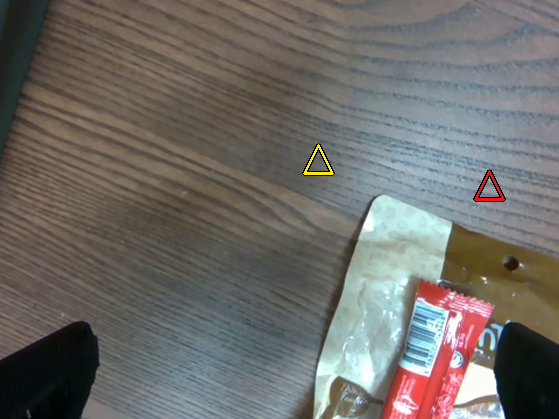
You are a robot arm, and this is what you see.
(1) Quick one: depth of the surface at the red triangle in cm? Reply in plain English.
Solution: The surface at the red triangle sits about 19.2 cm away.
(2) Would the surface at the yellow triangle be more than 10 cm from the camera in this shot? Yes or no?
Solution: Yes
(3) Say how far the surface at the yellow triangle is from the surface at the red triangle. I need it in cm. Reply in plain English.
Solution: Straight line: 9.0 cm.
